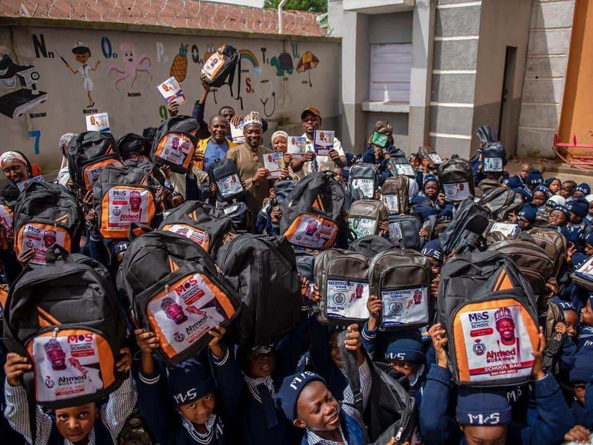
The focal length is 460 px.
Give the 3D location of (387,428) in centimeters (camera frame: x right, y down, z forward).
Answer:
(49, 111, 249)

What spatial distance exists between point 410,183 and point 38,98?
196 inches

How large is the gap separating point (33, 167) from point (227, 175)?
2.68 metres

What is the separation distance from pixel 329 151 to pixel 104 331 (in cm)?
370

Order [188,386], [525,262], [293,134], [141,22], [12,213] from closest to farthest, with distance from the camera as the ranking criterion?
[188,386], [525,262], [12,213], [141,22], [293,134]

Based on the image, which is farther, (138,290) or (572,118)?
(572,118)

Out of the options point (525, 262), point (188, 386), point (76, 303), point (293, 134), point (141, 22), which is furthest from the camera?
point (293, 134)

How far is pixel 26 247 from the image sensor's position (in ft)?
10.9

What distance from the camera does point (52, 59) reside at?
245 inches

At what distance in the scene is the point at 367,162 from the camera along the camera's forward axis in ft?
22.7

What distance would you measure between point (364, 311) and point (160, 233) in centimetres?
127

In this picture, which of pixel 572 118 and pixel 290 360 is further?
pixel 572 118

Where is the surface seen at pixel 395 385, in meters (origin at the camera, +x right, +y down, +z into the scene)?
(0.53, 0.88, 2.48)

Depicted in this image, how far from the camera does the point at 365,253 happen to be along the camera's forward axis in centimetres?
326

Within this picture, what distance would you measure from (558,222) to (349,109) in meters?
7.26

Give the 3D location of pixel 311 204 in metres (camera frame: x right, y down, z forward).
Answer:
(0.12, -0.14, 3.63)

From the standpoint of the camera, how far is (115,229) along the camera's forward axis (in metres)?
3.45

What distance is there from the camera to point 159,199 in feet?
12.4

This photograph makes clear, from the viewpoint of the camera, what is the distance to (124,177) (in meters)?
3.66

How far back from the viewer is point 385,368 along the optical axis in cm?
275

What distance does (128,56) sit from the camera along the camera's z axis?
722 cm

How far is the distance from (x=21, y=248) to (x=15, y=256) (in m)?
0.76
